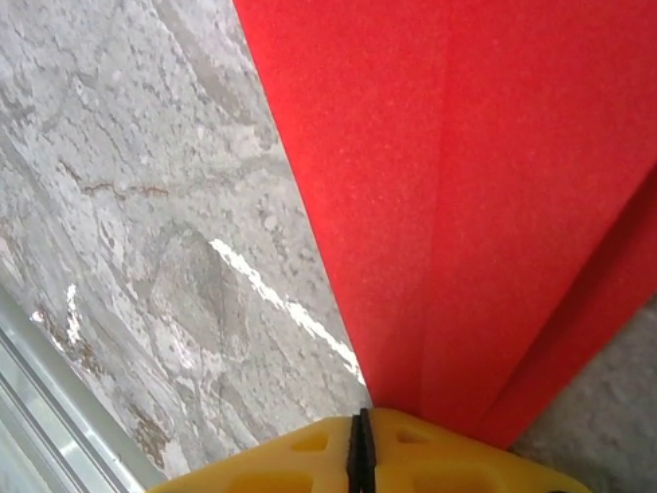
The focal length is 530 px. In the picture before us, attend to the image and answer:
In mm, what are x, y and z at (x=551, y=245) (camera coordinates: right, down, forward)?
(27, 0, 63)

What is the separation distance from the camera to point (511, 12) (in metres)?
0.058

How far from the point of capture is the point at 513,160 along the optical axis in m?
0.063

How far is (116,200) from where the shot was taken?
12.9 centimetres

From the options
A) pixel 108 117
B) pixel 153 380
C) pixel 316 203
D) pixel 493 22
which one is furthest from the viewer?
pixel 153 380

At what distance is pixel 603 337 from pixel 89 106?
0.117m

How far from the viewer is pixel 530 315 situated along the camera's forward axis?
6.7 cm

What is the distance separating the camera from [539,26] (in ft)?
0.185

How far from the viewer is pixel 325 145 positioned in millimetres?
81

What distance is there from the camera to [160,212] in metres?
0.118

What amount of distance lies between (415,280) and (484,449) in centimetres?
2.6

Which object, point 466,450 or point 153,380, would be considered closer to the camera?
point 466,450

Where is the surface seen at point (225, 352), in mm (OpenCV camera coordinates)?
(-23, 23, 118)

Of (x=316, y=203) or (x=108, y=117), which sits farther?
(x=108, y=117)

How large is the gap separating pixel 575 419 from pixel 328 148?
0.052m

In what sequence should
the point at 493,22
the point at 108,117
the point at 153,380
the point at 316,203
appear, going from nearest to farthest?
1. the point at 493,22
2. the point at 316,203
3. the point at 108,117
4. the point at 153,380

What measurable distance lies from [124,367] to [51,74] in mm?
80

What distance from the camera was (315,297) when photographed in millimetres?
94

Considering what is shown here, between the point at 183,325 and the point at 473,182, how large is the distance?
84 millimetres

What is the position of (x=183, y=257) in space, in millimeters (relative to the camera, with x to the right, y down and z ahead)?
(-32, 2, 118)

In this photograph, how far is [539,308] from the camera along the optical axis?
0.066m

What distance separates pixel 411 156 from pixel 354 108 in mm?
12

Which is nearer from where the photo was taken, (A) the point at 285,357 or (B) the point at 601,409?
(B) the point at 601,409
